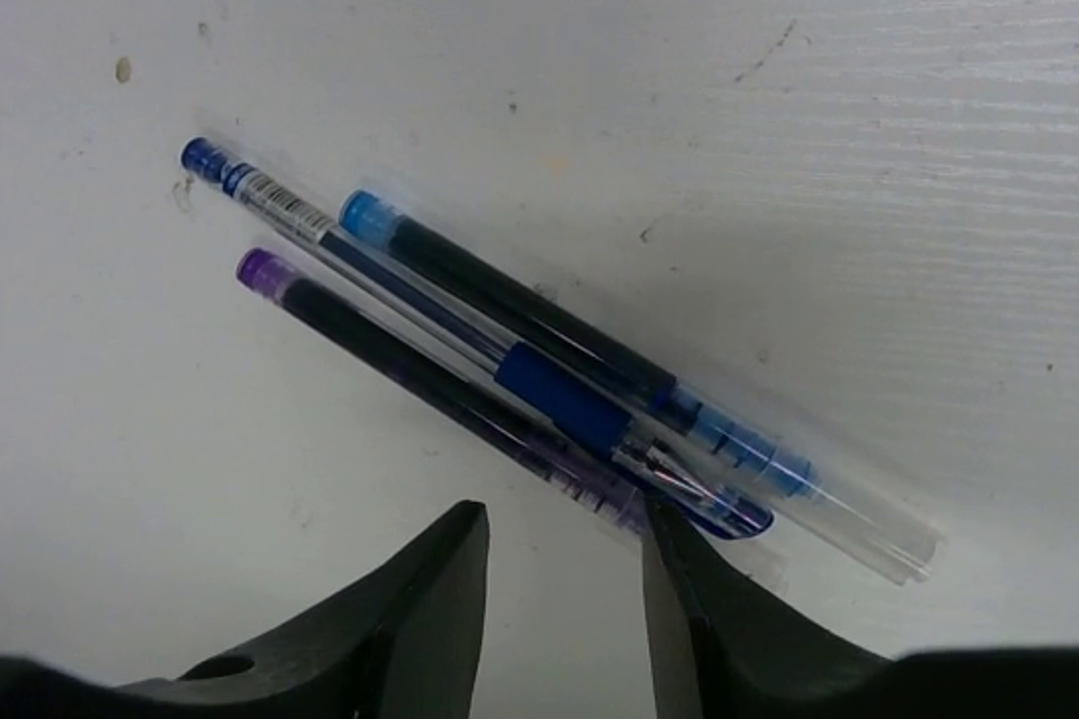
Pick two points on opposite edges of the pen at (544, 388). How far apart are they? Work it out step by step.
True size ≈ 15.2 cm
Edge pixels: (186, 145), (758, 533)
Size in pixels = √((758 − 186)² + (533 − 145)²) = 691 px
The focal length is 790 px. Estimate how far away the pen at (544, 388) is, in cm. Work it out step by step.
Distance = focal length × true size / size in pixels = 790 × 15.2 / 691 = 17.4 cm
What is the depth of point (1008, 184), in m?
0.14
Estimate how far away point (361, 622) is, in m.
0.09
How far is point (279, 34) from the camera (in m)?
0.16
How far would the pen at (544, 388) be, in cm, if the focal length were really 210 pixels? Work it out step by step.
Distance = focal length × true size / size in pixels = 210 × 15.2 / 691 = 4.6 cm
